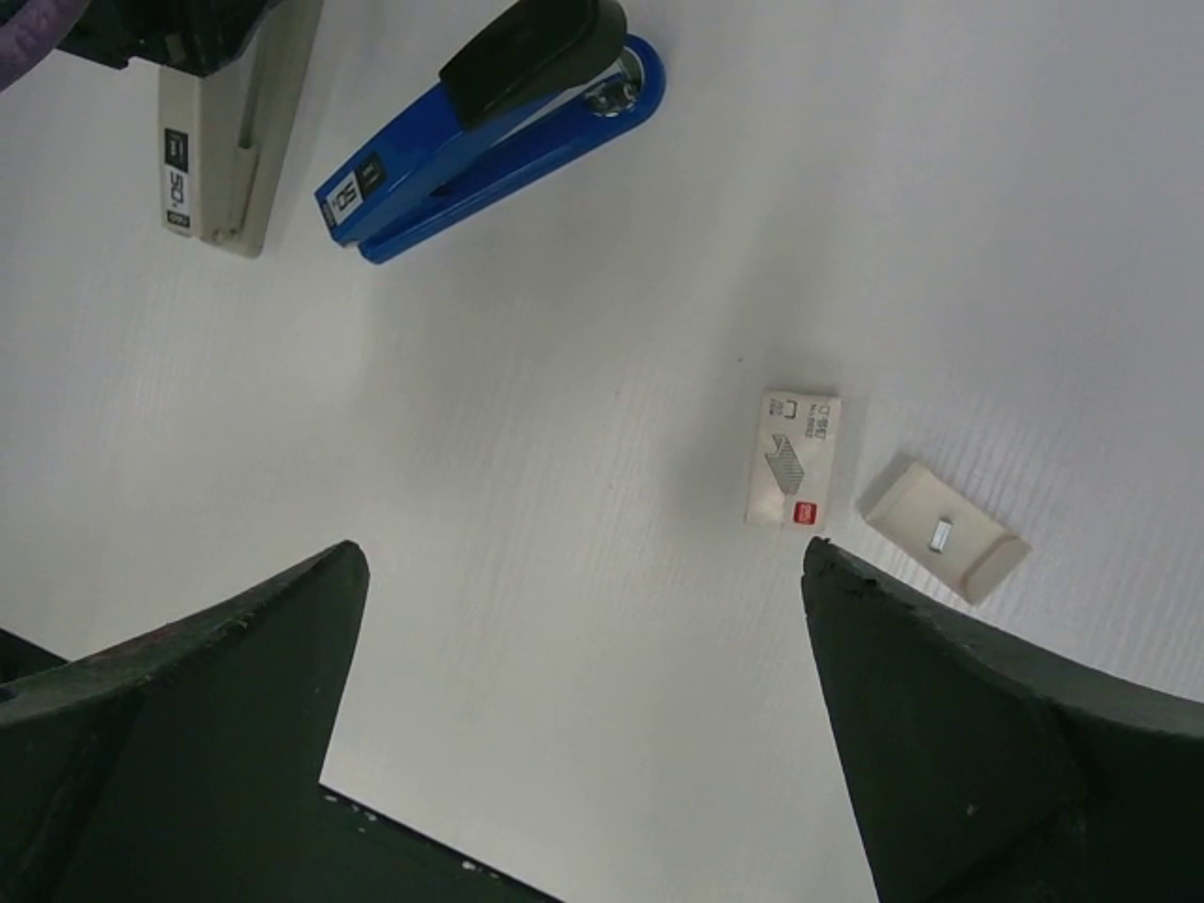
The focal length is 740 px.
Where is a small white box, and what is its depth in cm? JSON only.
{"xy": [796, 437], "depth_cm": 28.3}
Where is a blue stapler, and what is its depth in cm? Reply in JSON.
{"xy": [486, 132], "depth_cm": 27.1}
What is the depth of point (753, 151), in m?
0.29
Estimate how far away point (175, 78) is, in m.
0.30
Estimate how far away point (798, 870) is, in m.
0.31
